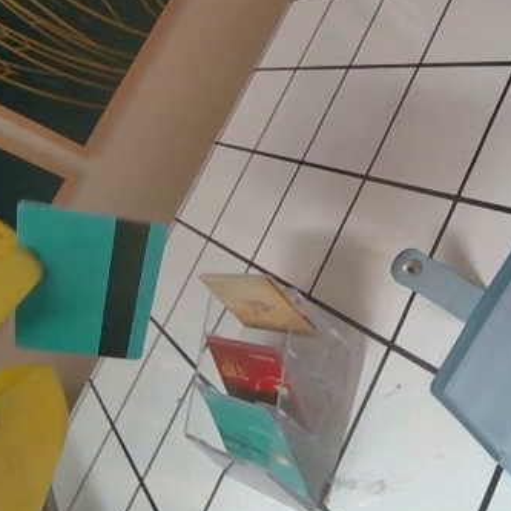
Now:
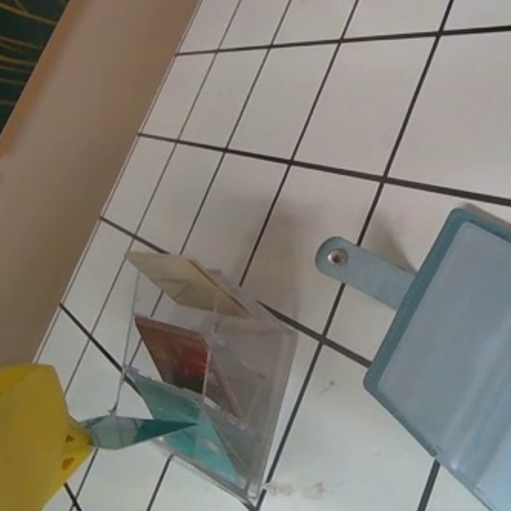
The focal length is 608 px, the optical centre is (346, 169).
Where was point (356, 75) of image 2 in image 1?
[433, 99]
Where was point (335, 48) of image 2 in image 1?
[413, 72]
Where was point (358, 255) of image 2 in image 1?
[431, 267]
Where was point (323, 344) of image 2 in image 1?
[391, 350]
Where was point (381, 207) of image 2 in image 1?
[453, 224]
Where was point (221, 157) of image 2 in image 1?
[297, 168]
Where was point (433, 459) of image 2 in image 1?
[496, 463]
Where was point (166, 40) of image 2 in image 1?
[246, 56]
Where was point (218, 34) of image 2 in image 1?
[298, 52]
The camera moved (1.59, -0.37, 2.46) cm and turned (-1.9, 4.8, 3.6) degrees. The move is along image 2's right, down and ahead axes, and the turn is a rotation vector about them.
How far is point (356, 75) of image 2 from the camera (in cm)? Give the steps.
In image 1: (433, 99)
Lens distortion: small
Without the rotation = (433, 99) rotated by (1.9, -4.8, -3.6) degrees = (377, 75)
Shift in x = 377 − 356 = 21 px
Pixels from centre = 377 − 346 = 31 px
Depth = (focal length × move right − pixels from centre × move ahead) / shift = (608 × 1.59 − 31 × 2.46) / 21 = (966.72 − 76.26) / 21 = 890.46 / 21 = 42.4 cm
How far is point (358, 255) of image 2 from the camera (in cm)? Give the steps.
In image 1: (431, 267)
Lens distortion: small
Without the rotation = (431, 267) rotated by (1.9, -4.8, -3.6) degrees = (385, 242)
Shift in x = 385 − 358 = 27 px
Pixels from centre = 385 − 346 = 39 px
Depth = (focal length × move right − pixels from centre × move ahead) / shift = (608 × 1.59 − 39 × 2.46) / 27 = (966.72 − 95.94) / 27 = 870.78 / 27 = 32.3 cm
